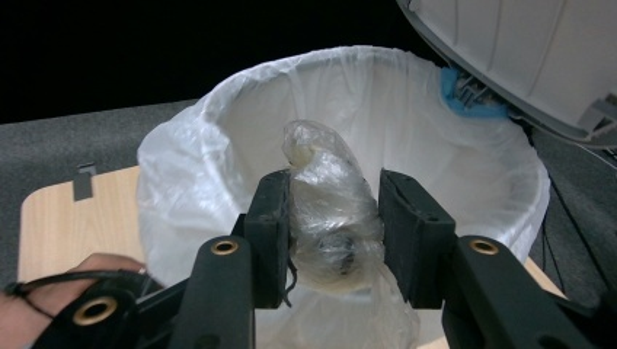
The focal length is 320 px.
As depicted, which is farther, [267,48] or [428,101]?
[267,48]

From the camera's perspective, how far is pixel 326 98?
28.4 cm

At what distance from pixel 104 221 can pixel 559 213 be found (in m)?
1.642

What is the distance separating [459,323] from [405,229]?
0.024 metres

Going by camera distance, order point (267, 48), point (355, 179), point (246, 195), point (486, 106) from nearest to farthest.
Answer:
point (355, 179)
point (246, 195)
point (486, 106)
point (267, 48)

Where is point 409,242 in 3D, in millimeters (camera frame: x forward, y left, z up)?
(78, -25, -17)

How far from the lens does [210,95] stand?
201 mm

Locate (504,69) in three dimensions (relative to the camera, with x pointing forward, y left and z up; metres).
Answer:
(0.206, -0.129, 0.069)

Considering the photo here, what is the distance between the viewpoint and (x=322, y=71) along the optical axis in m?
0.259

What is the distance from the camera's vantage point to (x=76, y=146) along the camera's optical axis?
3.839 feet

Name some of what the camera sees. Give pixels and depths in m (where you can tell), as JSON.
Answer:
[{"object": "liner", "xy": [219, 146], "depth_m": 0.174}, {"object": "crumpled clear plastic bag", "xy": [328, 197]}]

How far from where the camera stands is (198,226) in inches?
6.43

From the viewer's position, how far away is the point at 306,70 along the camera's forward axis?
0.250 meters

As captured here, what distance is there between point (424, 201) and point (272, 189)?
0.041 meters

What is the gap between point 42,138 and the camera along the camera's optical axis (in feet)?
3.863

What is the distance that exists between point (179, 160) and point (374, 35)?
128.0 centimetres

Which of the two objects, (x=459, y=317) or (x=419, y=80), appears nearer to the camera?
(x=459, y=317)

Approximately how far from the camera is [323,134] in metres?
0.122
